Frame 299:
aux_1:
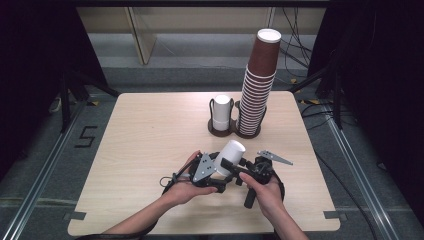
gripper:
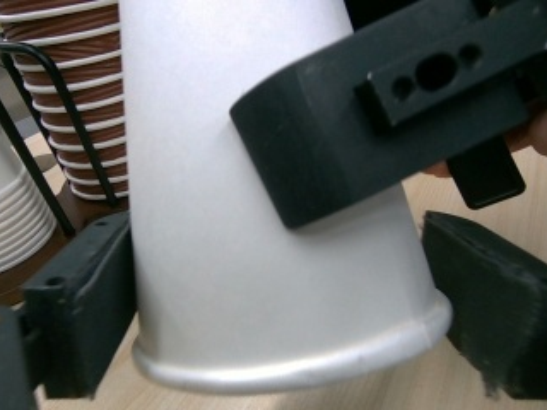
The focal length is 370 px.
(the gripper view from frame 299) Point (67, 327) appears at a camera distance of 6.3 cm.
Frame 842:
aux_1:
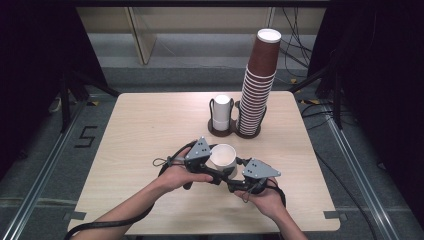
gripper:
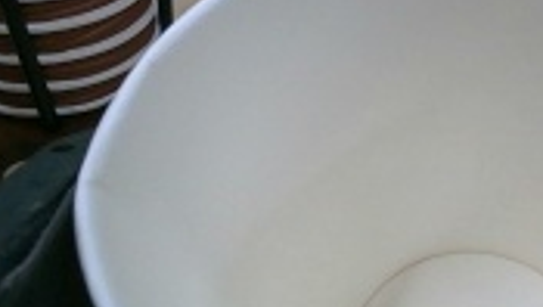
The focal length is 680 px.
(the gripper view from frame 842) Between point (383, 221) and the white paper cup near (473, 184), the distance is 1.7 cm.
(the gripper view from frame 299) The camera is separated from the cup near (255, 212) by 8.0 cm.
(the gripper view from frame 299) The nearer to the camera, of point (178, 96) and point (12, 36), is point (178, 96).
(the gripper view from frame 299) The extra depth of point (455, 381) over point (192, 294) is 7.8 cm.
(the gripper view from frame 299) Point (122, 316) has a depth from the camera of 8.2 cm.
